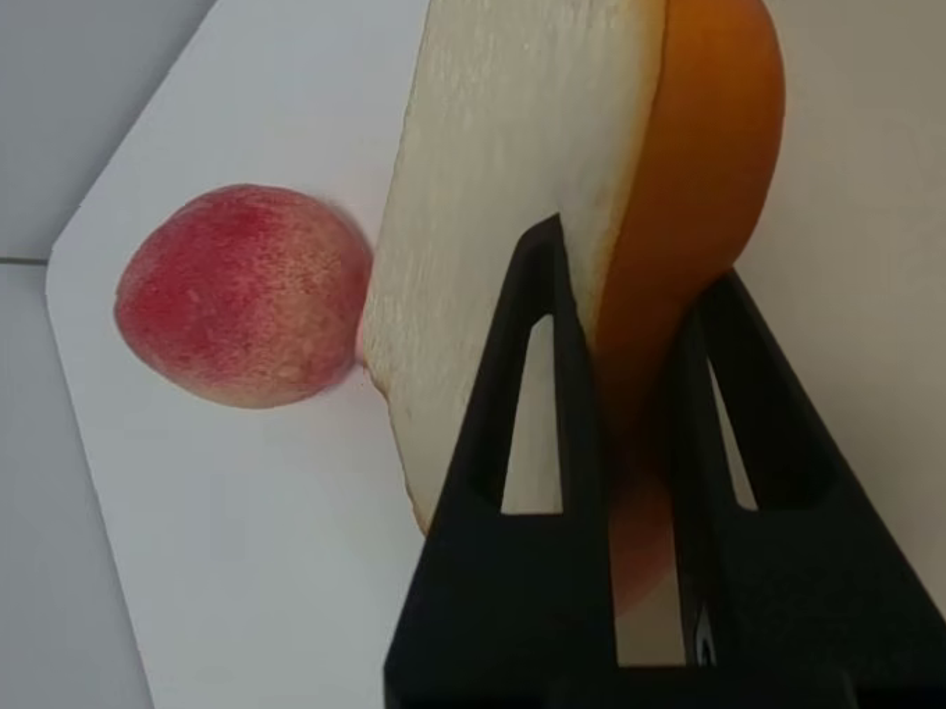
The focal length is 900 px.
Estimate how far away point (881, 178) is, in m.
0.204
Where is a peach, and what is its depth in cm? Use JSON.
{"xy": [241, 291], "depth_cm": 27.2}
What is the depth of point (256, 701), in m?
0.348
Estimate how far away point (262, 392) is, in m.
0.287
